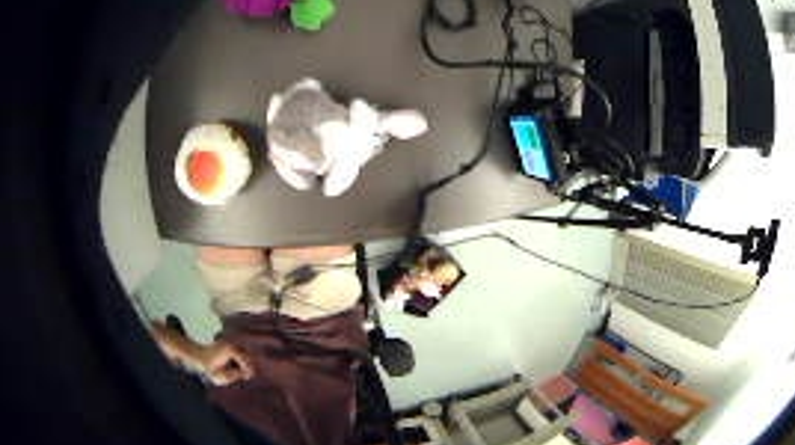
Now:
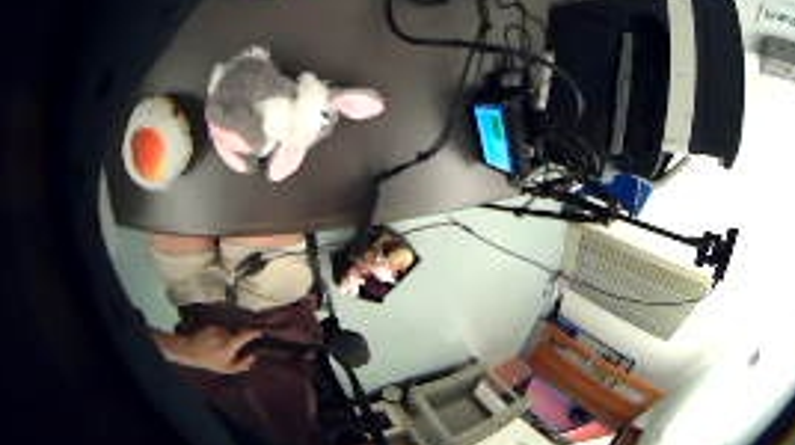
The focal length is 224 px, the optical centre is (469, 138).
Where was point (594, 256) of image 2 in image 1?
[640, 264]
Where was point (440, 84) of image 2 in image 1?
[477, 102]
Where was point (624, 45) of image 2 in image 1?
[651, 44]
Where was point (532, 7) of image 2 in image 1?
[555, 19]
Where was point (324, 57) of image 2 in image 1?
[371, 85]
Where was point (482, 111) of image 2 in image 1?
[517, 123]
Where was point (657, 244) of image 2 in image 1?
[702, 246]
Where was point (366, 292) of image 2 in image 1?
[411, 306]
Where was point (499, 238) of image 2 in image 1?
[545, 250]
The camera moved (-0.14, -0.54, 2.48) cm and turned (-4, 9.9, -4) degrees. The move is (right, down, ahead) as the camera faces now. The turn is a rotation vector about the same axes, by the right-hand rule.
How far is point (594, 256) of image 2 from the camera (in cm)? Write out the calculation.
Same point in image 1: (640, 264)
Lens distortion: too large to triangulate
Estimated depth ≈ 228.3 cm
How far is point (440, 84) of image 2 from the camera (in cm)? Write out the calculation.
Same point in image 1: (477, 102)
Lens distortion: small
Without the rotation = (477, 102) rotated by (4, -9.9, 4) degrees = (441, 85)
Shift in x = 441 − 440 = 1 px, too small to triangulate
Estimated depth ≈ 34.5 cm
